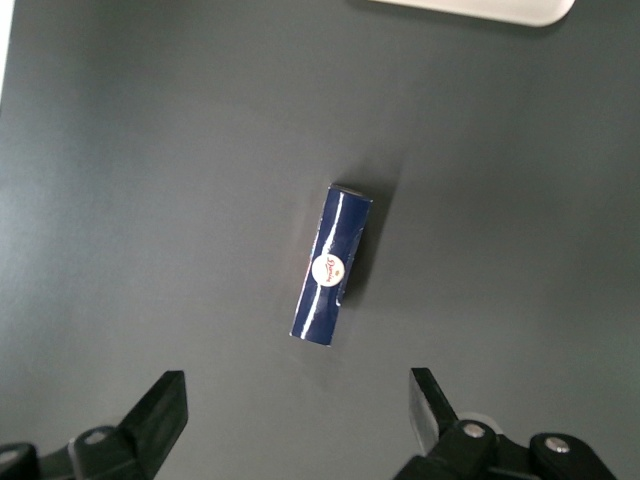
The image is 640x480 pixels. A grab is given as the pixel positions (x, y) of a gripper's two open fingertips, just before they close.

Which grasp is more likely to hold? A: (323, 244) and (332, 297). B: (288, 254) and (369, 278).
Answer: B

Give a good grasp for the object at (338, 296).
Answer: [[300, 255], [359, 271]]

